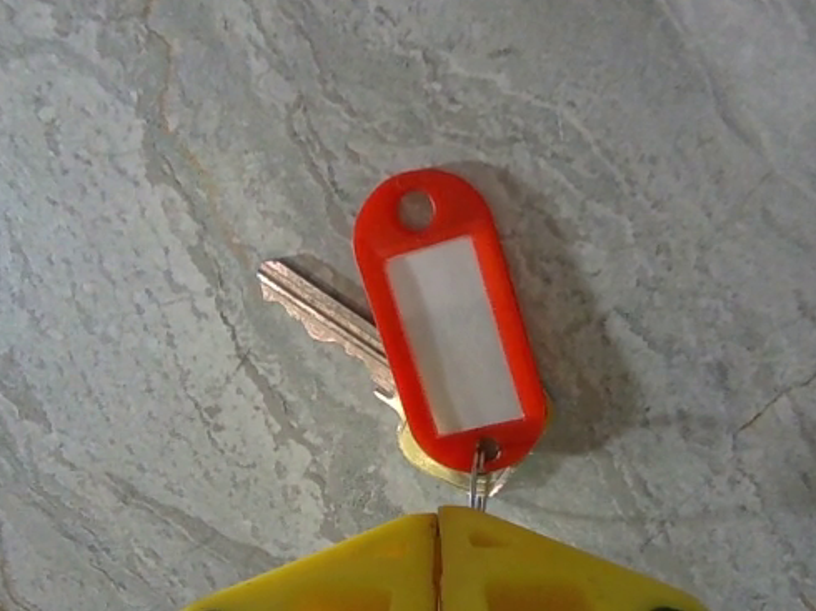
gripper needs to avoid the key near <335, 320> — move left or right?
Answer: Right
which way vertically in the image should the gripper go to back away from the red tag, down or up?
Answer: Down
As the camera sees it, how much left or right, up or down, and forward or back does the key near <335, 320> need to travel to get to the red tag near <432, 268>? (in mm)
Answer: 16 mm to the right, 8 mm up, 6 mm back
